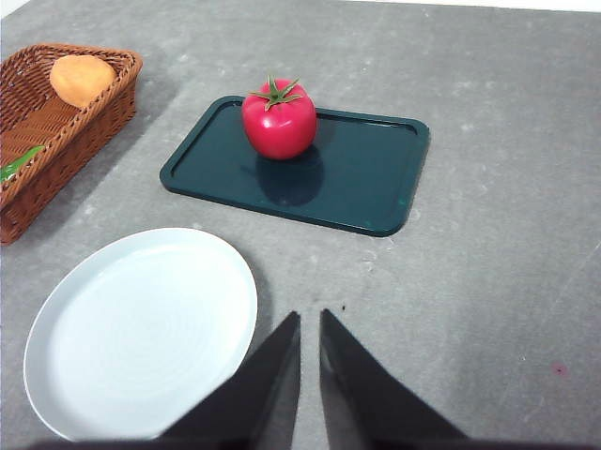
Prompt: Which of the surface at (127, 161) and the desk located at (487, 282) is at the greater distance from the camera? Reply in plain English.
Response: Comparing the desk located at (487, 282) and the surface at (127, 161), the more distant object is the surface at (127, 161).

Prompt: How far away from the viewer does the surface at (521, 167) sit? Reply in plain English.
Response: The camera is separated from the surface at (521, 167) by 16.5 inches.

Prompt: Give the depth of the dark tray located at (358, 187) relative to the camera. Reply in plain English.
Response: The estimated depth of the dark tray located at (358, 187) from the camera is 16.5 inches.

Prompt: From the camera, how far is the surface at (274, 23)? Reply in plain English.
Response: Looking through the camera, the surface at (274, 23) is about 25.8 inches away.

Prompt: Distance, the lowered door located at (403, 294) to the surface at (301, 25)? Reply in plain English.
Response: No lowered door in view, so I can't say.

